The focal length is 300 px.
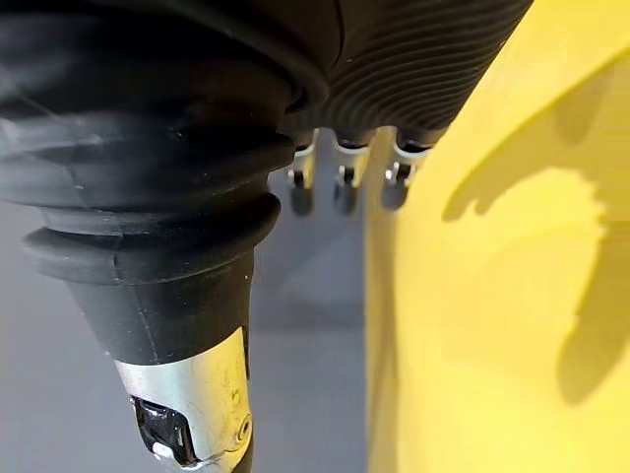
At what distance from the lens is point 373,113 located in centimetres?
9.9

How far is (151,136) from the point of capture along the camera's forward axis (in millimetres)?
51

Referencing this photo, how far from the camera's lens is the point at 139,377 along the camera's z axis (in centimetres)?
7.7

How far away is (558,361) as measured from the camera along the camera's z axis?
0.604ft

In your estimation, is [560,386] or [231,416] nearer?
[231,416]

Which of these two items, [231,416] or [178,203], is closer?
[178,203]

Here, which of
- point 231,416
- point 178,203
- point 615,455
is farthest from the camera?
point 615,455

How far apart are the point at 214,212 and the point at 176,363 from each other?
0.040 m

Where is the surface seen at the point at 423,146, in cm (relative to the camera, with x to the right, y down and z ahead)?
(4.9, -4.3, 12.5)

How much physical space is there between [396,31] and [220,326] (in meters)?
0.083

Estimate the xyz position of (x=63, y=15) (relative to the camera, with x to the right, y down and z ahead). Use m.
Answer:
(-0.036, -0.034, 0.042)

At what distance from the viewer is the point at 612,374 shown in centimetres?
15.1

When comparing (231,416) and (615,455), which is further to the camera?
(615,455)

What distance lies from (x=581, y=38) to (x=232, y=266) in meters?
0.267

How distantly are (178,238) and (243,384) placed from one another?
54mm

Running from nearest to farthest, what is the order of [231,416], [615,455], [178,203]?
[178,203], [231,416], [615,455]

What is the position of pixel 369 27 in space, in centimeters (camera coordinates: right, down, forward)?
(1.4, -4.9, 6.6)

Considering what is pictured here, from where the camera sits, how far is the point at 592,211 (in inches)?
6.83

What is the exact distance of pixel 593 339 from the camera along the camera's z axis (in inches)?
6.46

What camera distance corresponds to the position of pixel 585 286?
0.569 ft

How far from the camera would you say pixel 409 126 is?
0.110m

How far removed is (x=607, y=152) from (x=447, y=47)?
164 millimetres
